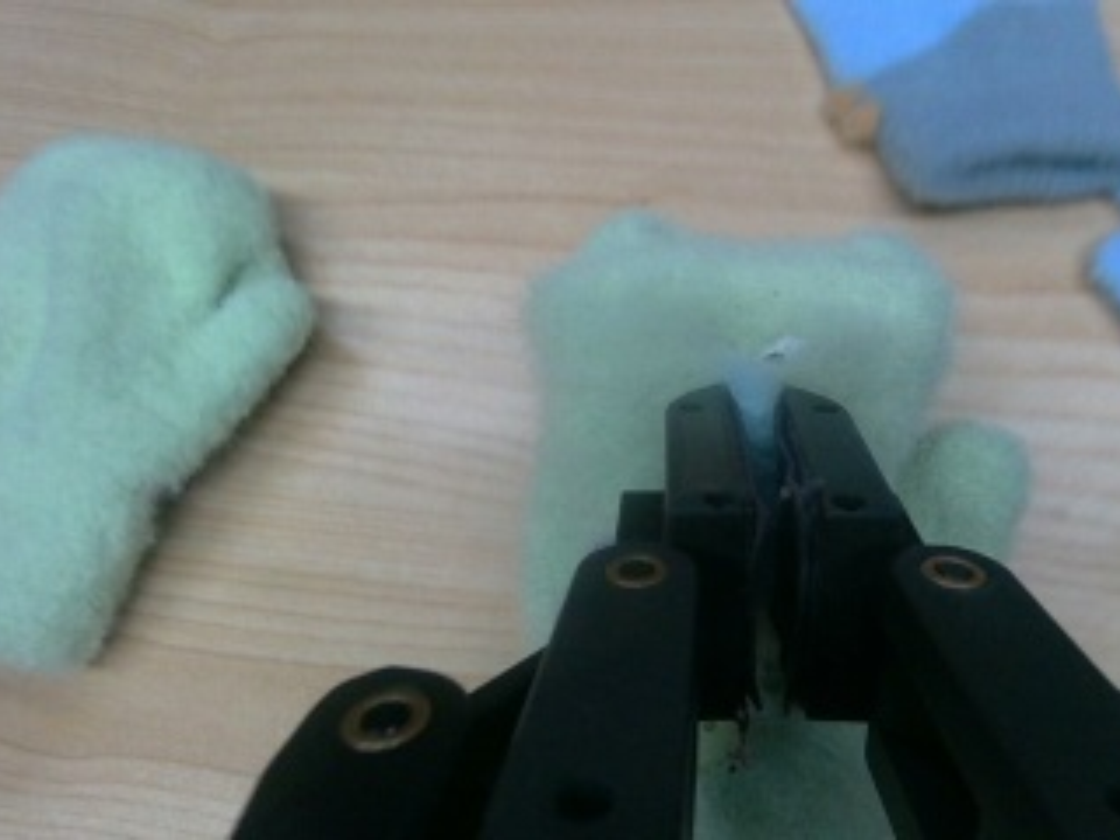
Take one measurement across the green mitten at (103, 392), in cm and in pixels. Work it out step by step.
True size ≈ 10.9 cm
Edges: (4, 664), (192, 152)
Size in the image = sqrt((192 - 4)^2 + (664 - 152)^2) = 545 px
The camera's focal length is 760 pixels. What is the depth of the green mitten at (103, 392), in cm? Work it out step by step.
Depth = focal length * true size / size in the image = 760 * 10.9 / 545 = 15.2 cm
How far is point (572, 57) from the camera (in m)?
0.214
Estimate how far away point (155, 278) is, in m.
0.159
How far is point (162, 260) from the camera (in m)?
0.161
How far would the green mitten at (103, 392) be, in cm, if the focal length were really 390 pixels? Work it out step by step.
Depth = focal length * true size / size in the image = 390 * 10.9 / 545 = 7.8 cm
